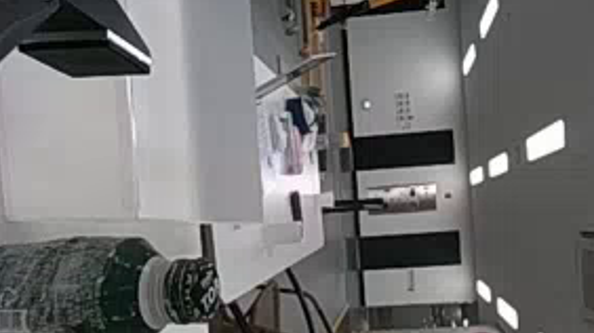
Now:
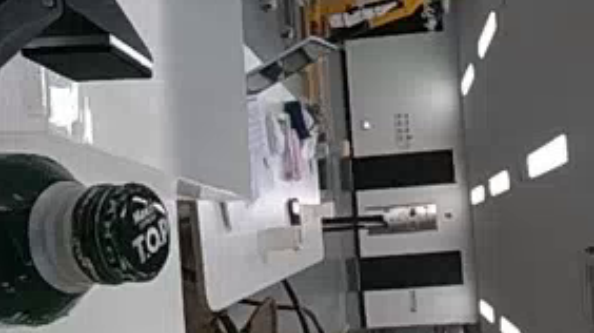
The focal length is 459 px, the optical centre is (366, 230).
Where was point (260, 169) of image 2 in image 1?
[264, 169]
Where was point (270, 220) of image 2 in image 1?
[274, 214]
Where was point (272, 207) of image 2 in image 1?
[275, 201]
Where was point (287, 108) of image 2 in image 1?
[289, 106]
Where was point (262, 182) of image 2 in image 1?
[266, 180]
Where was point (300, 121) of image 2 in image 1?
[301, 117]
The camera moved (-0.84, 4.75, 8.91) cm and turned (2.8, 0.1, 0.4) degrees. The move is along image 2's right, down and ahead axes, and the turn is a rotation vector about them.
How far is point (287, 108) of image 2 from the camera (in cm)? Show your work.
Same point in image 1: (289, 106)
Lens distortion: small
With the camera's turn undone = (289, 106) rotated by (-2.8, -0.1, -0.4) degrees = (288, 130)
Disparity in y = 130 − 108 = 22 px
Pixels from centre = 130 − 230 = -100 px
Depth = (focal length × move down − pixels from centre × move ahead) ÷ disparity = (459 × 4.75 − (-100) × 8.91) ÷ 22 = (2180.25 − (-891)) ÷ 22 = 3071.25 ÷ 22 = 139.6 cm
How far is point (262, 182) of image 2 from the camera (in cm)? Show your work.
Same point in image 1: (266, 180)
Lens distortion: small
With the camera's turn undone = (266, 180) rotated by (-2.8, -0.1, -0.4) degrees = (265, 203)
Disparity in y = 203 − 182 = 21 px
Pixels from centre = 203 − 230 = -27 px
Depth = (focal length × move down − pixels from centre × move ahead) ÷ disparity = (459 × 4.75 − (-27) × 8.91) ÷ 21 = (2180.25 − (-240.57)) ÷ 21 = 2420.82 ÷ 21 = 115.3 cm
